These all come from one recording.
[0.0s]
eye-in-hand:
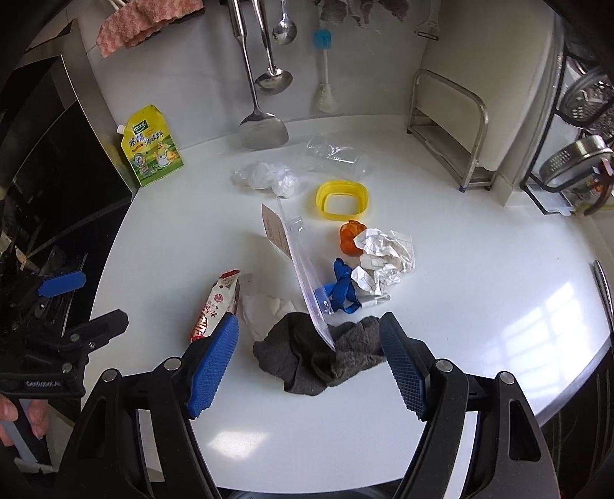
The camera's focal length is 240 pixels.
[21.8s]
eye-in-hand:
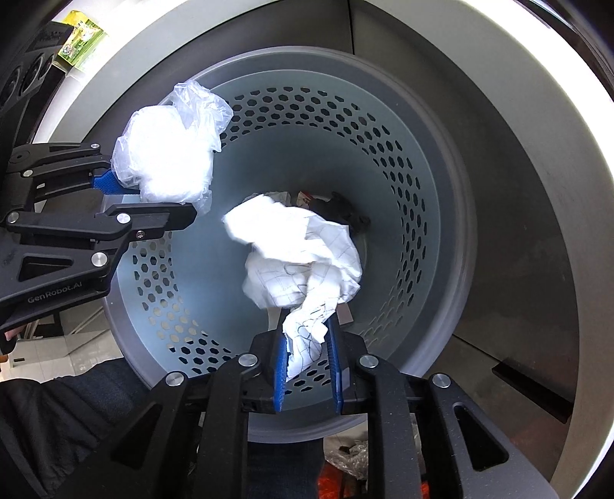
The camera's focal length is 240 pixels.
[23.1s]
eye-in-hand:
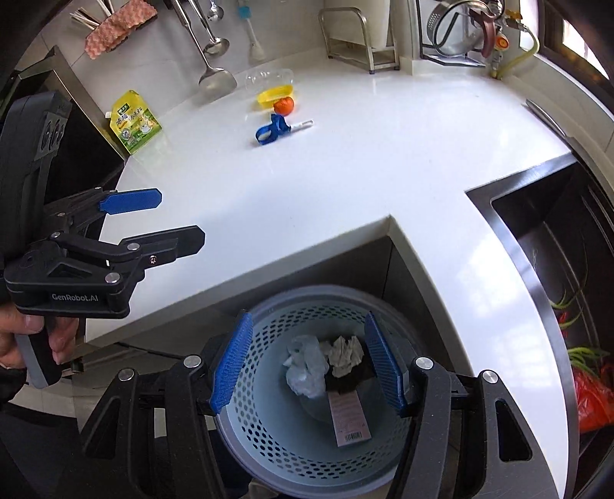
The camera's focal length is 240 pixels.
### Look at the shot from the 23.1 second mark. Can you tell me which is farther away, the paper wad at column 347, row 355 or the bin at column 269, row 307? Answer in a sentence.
The paper wad is more distant.

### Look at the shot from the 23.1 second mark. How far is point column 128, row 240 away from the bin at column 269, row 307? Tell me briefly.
roughly 0.198 m

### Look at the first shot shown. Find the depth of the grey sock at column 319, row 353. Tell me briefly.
About 0.188 m from the camera.

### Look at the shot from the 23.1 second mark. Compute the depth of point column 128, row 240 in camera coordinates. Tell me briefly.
Somewhere near 0.096 m.

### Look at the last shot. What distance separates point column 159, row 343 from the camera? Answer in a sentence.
The depth is 0.361 m.

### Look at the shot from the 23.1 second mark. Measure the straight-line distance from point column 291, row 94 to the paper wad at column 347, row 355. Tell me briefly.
About 0.489 m, straight-line.

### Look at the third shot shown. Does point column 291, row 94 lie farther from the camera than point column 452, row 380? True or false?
true

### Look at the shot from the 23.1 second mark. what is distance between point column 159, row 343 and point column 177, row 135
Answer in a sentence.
That's roughly 0.466 m.

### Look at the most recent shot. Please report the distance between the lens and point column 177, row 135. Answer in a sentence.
The camera is 0.443 m from point column 177, row 135.

